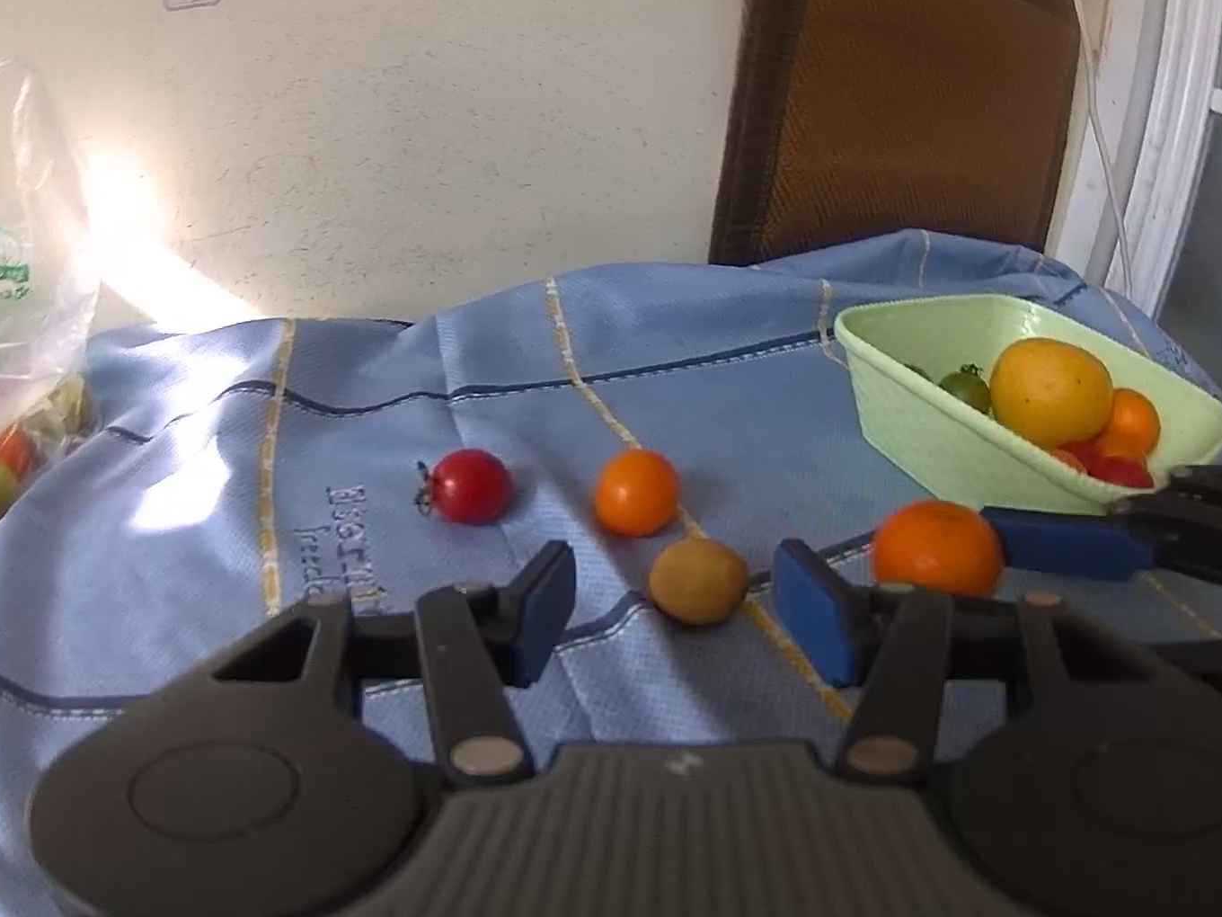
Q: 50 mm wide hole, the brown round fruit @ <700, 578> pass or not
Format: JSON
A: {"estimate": true}
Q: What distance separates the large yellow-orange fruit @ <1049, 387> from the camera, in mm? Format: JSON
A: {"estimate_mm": 267}
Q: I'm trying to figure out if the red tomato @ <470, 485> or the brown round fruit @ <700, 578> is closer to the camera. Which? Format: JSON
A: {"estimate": "brown round fruit"}
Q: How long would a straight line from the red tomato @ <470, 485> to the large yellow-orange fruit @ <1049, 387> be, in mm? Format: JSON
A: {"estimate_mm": 243}
